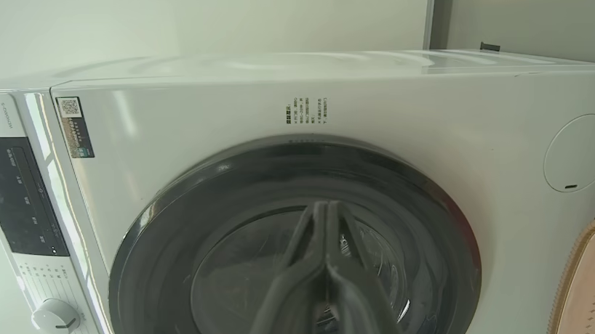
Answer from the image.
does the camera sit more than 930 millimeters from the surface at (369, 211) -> Nope.
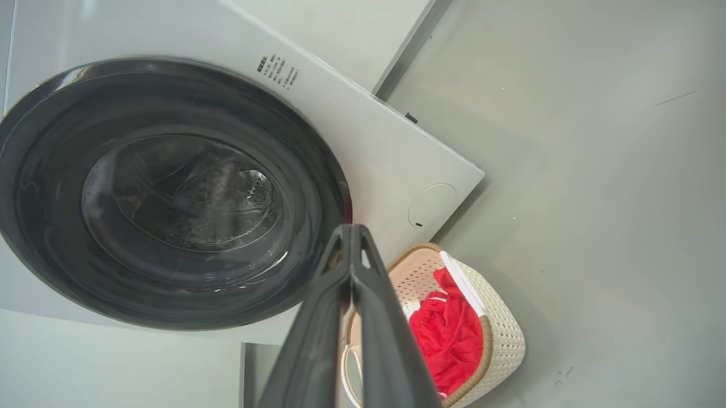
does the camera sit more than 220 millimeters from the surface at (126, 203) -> Yep.
